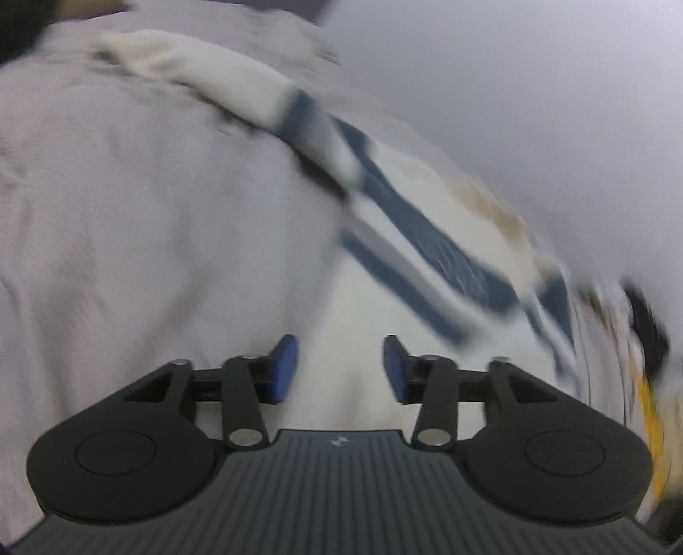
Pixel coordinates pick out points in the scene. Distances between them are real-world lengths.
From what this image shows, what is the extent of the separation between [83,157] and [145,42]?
0.279 meters

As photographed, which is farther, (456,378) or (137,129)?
(137,129)

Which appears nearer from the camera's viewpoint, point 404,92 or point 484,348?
point 484,348

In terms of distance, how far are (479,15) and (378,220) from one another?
46.40 inches

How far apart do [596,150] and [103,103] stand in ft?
4.451

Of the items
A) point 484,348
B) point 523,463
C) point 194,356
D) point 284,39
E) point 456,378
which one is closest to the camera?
point 523,463

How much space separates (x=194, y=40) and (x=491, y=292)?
58.2 centimetres

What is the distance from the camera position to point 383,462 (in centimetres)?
5.4

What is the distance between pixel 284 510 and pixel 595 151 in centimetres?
130.9

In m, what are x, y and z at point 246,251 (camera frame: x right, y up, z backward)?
(-0.071, 0.015, -0.249)

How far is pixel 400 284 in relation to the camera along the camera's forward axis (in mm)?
314

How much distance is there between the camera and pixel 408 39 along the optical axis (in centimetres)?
105.8

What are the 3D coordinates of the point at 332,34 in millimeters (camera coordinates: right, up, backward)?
(-16, 1139, -1232)

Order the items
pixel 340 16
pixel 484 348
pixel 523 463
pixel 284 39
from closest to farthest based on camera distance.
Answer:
pixel 523 463 < pixel 484 348 < pixel 284 39 < pixel 340 16

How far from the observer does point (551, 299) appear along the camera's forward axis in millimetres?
448

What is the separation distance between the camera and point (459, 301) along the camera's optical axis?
352mm

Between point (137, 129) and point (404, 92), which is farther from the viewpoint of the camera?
point (404, 92)

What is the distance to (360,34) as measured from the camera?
3.806 feet

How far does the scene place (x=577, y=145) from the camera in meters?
0.844

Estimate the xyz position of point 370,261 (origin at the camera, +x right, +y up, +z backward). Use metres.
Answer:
(0.034, 0.008, -0.309)

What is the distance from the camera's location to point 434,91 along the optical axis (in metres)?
1.098

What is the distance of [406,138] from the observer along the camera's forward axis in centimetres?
68.1

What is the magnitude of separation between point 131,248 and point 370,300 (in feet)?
0.665
